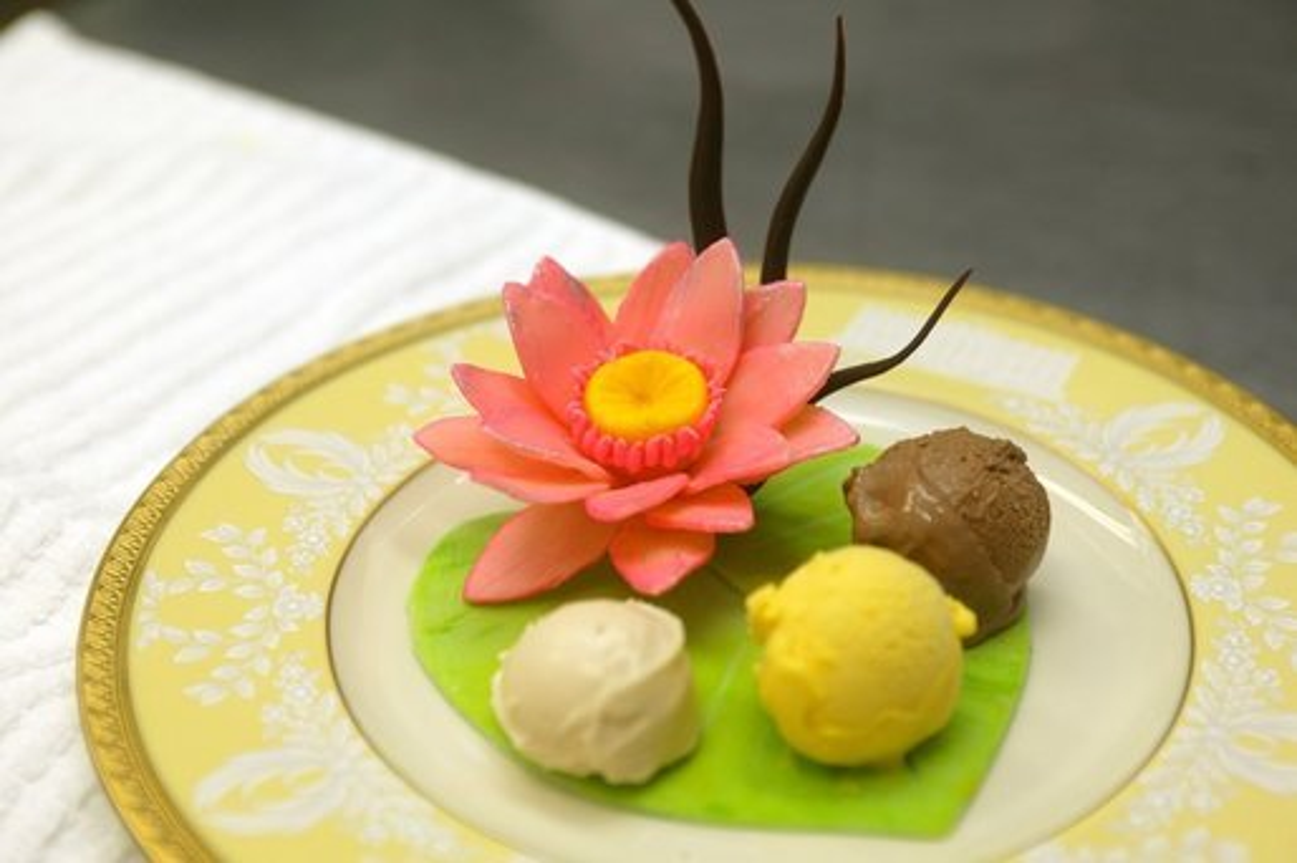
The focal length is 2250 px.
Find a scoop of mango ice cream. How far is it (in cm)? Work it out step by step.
Pixel: (859, 654)
Endpoints: (844, 548), (874, 763)
Apparent size = √((874 − 844)² + (763 − 548)²) = 217 px
True size ≈ 4.3 cm
Depth = focal length × true size / apparent size = 2250 × 4.3 / 217 = 44.6 cm
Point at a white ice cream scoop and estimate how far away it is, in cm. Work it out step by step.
Pixel: (599, 690)
Endpoints: (493, 685), (695, 697)
Apparent size = √((695 − 493)² + (697 − 685)²) = 202 px
True size ≈ 4.1 cm
Depth = focal length × true size / apparent size = 2250 × 4.1 / 202 = 45.7 cm
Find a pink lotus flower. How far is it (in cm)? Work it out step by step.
Pixel: (634, 422)
Endpoints: (468, 584), (801, 316)
Apparent size = √((801 − 468)² + (584 − 316)²) = 427 px
True size ≈ 9.5 cm
Depth = focal length × true size / apparent size = 2250 × 9.5 / 427 = 50.1 cm
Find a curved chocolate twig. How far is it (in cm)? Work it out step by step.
Pixel: (803, 175)
Endpoints: (765, 283), (841, 18)
Apparent size = √((841 − 765)² + (283 − 18)²) = 276 px
True size ≈ 6.4 cm
Depth = focal length × true size / apparent size = 2250 × 6.4 / 276 = 52.2 cm
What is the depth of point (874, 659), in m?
0.45
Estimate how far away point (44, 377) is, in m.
0.63
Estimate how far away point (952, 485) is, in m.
0.48
